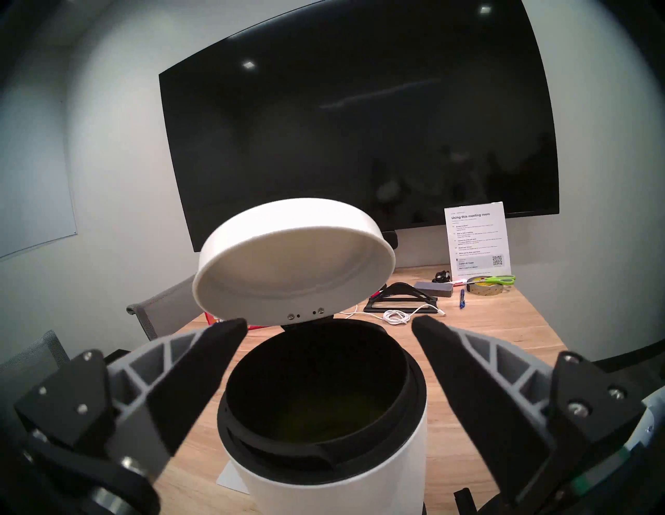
Looking at this photo, what's the depth of pixel (x=202, y=141) in centimetres?
110.5
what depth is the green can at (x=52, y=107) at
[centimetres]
not in view
If I'm looking through this camera, how far away is pixel (x=454, y=383) in centimetres?
7.8
Point to the white cylindrical trash can.
(x=334, y=482)
